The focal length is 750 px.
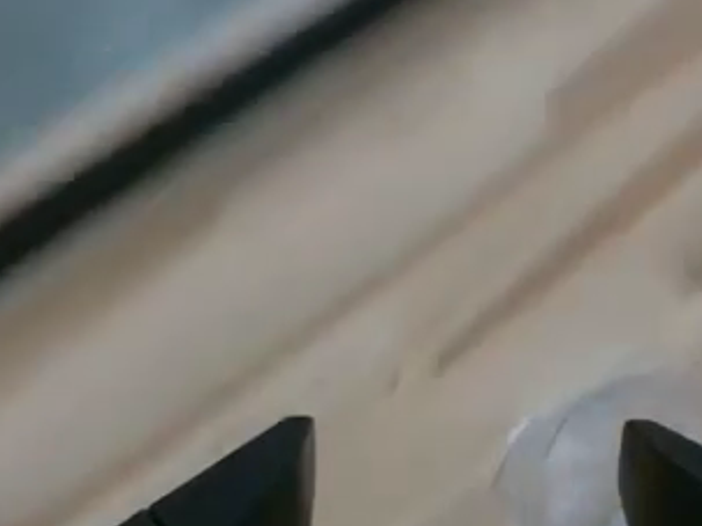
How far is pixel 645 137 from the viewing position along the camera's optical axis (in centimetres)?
33.4

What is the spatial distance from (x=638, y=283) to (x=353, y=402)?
0.133 metres

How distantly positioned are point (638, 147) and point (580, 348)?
9.6cm

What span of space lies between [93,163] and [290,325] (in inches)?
4.24

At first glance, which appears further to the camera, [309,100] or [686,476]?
[309,100]

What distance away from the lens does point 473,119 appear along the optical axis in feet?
1.098

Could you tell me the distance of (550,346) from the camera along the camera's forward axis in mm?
311

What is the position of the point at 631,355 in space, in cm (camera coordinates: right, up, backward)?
(12.0, -3.9, -31.0)

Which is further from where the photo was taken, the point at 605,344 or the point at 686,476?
the point at 605,344

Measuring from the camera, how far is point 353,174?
328 mm

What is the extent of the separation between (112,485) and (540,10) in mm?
277

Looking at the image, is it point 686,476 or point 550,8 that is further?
point 550,8

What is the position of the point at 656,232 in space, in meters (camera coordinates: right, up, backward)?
(0.135, 0.013, -0.323)

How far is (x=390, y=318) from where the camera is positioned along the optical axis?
12.34 inches

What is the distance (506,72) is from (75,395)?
0.230m

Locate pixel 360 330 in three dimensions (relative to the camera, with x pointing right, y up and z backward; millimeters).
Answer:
(4, -28, -312)

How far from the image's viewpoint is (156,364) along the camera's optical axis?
30.9cm

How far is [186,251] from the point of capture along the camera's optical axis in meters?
0.320

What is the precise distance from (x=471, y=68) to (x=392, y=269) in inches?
3.92

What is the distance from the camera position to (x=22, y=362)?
0.309m

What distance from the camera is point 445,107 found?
1.102ft
